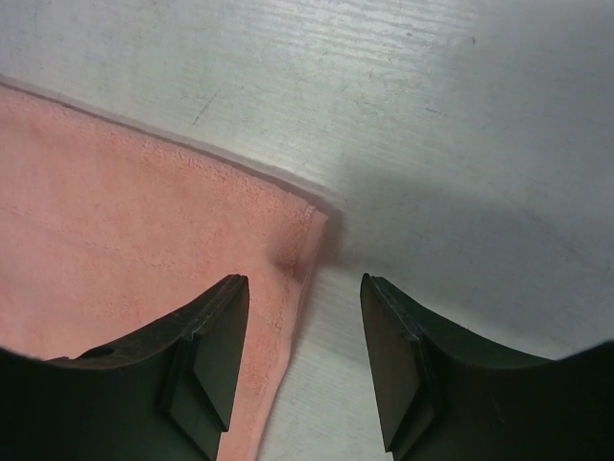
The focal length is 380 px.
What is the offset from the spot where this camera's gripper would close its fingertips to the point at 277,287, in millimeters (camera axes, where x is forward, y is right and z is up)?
(36, -10, -10)

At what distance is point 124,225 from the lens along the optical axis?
0.681 feet

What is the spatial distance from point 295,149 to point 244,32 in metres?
0.049

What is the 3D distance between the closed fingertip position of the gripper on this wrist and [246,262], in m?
0.046

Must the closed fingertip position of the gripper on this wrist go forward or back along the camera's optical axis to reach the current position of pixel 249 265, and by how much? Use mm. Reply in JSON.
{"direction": "forward", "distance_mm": 37}

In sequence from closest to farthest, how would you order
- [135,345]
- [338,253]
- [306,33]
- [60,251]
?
[135,345]
[306,33]
[338,253]
[60,251]

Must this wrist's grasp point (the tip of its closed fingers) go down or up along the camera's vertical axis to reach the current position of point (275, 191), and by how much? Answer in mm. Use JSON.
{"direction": "up", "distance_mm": 35}

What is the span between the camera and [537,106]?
120 millimetres

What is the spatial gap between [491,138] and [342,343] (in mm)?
112

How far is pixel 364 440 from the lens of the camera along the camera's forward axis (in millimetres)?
203

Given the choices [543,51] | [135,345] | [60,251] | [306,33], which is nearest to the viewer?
[135,345]

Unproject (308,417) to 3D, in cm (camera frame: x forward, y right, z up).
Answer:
(21.2, 0.2, -10.6)

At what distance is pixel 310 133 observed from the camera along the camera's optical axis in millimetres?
151

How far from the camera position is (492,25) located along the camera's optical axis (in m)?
0.116

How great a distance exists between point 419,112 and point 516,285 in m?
0.075

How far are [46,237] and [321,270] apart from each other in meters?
0.182

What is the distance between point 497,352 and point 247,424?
20.5cm

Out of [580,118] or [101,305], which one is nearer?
[580,118]

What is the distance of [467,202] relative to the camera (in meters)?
0.139

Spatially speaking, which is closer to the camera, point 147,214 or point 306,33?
point 306,33

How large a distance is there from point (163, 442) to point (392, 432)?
6.0 centimetres

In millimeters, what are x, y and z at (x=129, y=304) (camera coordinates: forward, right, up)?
(230, -107, -46)

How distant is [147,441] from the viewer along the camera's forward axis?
2.45 inches

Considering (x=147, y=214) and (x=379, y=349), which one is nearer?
(x=379, y=349)

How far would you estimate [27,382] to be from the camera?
3.8 centimetres

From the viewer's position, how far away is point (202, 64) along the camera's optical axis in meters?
0.156

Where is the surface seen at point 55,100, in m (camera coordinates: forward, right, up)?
(0.193, -0.129, 0.066)
